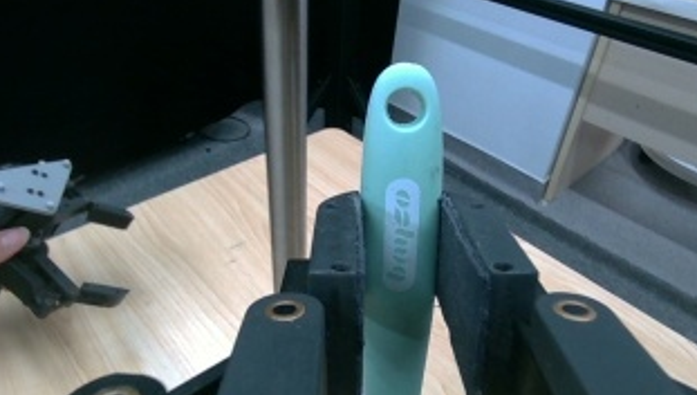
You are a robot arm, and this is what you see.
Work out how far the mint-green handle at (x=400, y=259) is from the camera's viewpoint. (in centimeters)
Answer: Approx. 10.4 cm
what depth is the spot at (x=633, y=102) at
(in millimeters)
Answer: Approx. 1359 mm
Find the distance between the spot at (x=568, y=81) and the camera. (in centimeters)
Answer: Approx. 144.4 cm
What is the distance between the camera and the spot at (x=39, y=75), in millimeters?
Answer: Approx. 1357 mm
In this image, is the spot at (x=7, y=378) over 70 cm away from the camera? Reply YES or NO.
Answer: NO
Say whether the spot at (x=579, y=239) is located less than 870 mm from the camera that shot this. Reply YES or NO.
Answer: NO
